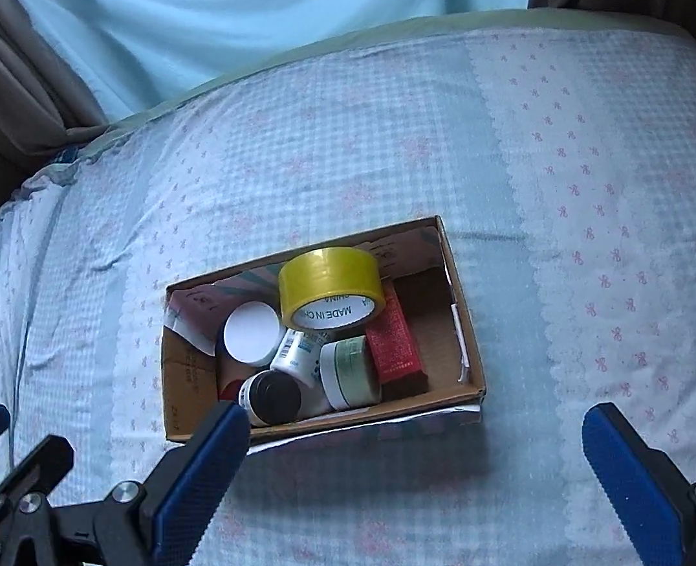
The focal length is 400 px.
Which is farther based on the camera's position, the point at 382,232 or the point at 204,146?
the point at 204,146

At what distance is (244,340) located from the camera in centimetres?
40.5

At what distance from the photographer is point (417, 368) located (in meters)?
0.353

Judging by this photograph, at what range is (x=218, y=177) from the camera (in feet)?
1.966

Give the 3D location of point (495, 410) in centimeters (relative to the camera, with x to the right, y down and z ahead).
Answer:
(14.1, 12.5, 35.3)

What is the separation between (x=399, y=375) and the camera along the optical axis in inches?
13.97

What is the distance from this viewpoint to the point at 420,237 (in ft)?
1.204

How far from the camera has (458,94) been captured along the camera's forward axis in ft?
1.688

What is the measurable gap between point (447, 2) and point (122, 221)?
85.8 centimetres

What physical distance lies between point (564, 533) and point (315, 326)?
1.033ft

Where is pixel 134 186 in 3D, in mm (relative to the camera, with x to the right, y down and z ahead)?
(-425, -186, 680)

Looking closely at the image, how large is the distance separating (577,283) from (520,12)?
547mm

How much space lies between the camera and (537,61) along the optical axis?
1.627 feet

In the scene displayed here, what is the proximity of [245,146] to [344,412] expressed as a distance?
1.497ft

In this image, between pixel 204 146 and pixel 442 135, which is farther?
pixel 204 146

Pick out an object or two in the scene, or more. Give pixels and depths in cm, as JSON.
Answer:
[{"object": "yellow tape roll", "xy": [331, 287], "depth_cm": 32.6}, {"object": "bed cover", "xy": [638, 241], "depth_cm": 35.8}, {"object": "black-capped bottle", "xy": [271, 396], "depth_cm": 35.8}, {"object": "pale green jar", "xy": [347, 373], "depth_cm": 34.8}, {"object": "open cardboard box", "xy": [473, 363], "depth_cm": 29.2}, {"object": "white-lidded jar", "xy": [251, 330], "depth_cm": 40.8}]

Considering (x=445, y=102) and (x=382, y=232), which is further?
(x=445, y=102)

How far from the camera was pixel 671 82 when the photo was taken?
40.7 centimetres
